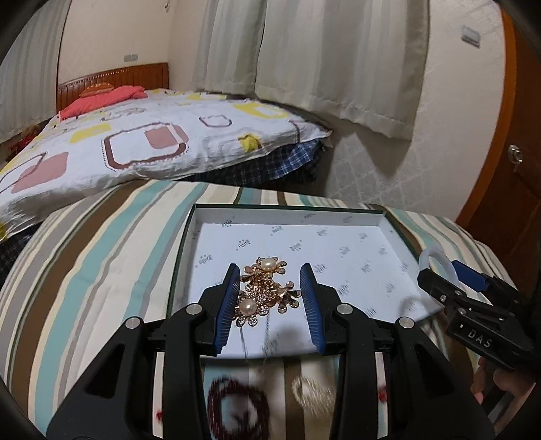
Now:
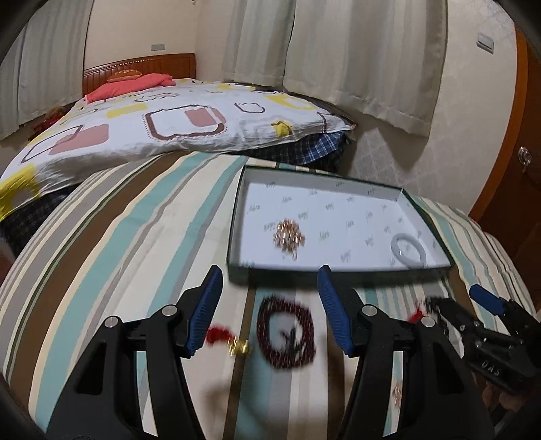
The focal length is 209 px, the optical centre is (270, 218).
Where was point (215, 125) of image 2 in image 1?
[176, 145]
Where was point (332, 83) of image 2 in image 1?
[306, 87]
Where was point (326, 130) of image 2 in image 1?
[300, 140]
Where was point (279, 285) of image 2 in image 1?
[231, 365]
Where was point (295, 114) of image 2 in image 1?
[265, 124]
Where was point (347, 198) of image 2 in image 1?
[318, 231]
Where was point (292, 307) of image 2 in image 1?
[245, 390]
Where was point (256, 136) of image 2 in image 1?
[221, 154]
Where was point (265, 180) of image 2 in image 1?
[220, 219]
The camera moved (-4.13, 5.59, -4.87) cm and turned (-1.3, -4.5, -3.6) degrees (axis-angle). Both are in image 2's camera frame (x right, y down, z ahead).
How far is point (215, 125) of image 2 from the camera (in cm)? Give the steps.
In image 1: (176, 145)
Lens distortion: too large to triangulate
Depth by eye ~ 59.3 cm
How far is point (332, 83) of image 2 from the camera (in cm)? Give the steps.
In image 1: (306, 87)
Lens distortion: too large to triangulate
Depth by eye ~ 80.3 cm
